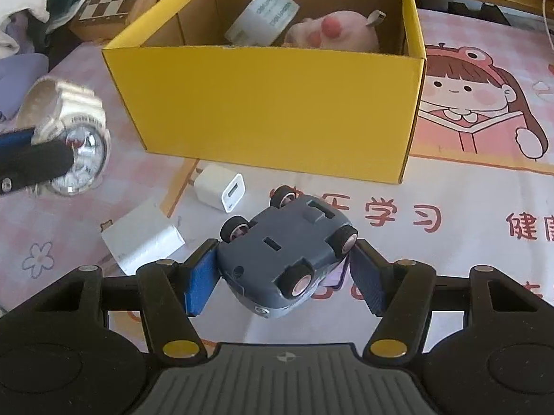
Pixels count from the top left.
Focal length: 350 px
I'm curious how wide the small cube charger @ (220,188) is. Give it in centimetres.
3.9 centimetres wide.

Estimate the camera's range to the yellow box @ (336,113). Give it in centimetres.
The yellow box @ (336,113) sits about 24.0 centimetres away.

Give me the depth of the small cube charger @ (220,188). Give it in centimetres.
Roughly 26.4 centimetres from the viewpoint.

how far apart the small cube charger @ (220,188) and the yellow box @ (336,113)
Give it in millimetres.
Somewhere around 102 millimetres.

